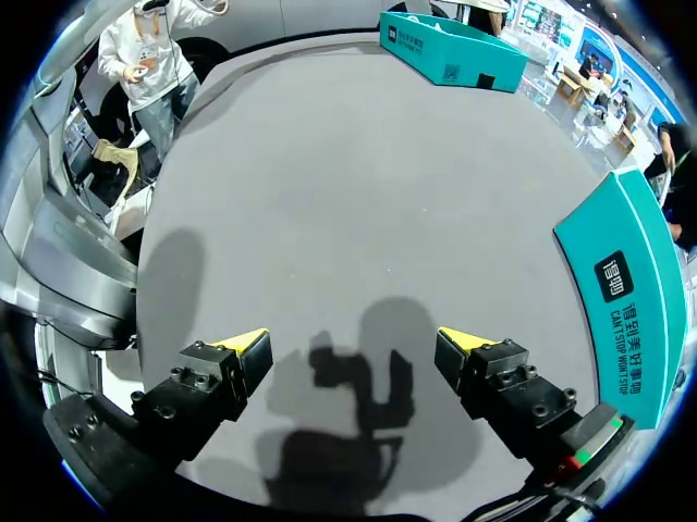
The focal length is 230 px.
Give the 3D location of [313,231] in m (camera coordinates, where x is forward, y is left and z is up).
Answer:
(0.254, 0.045, 0.021)

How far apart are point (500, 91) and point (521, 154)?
0.984 feet

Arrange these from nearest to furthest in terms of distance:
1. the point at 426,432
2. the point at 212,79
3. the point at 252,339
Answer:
1. the point at 252,339
2. the point at 426,432
3. the point at 212,79

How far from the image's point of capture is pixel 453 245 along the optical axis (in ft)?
0.795

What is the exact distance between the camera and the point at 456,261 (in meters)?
0.234

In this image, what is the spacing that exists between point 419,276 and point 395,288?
0.093 feet

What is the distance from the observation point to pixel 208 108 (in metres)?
0.410

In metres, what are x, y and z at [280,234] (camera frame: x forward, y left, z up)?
(0.254, 0.083, 0.018)

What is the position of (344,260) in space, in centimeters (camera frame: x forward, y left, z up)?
(23.9, 0.9, -1.0)

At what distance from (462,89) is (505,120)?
132mm

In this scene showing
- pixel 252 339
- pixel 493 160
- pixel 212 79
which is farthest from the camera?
pixel 212 79

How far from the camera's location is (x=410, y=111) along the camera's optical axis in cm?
35.2

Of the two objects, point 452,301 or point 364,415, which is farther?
point 452,301

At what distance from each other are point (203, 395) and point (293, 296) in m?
0.174

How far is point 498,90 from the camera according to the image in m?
0.423

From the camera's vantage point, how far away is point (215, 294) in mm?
225

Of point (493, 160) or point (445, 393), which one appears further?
point (493, 160)

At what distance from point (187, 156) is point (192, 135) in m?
0.079

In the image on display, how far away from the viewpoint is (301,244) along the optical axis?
24.8 centimetres

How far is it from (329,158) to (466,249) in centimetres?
21.5

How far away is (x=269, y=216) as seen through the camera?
0.868 ft

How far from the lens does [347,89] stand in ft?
1.285

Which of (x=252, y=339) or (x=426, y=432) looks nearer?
(x=252, y=339)
